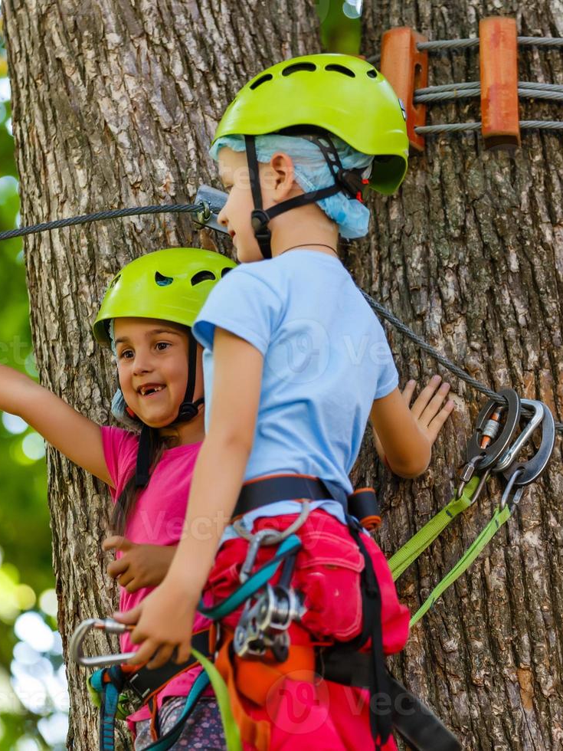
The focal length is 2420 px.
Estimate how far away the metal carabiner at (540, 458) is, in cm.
590.2
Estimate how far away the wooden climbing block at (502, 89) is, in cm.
631.2
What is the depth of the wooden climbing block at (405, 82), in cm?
644.1
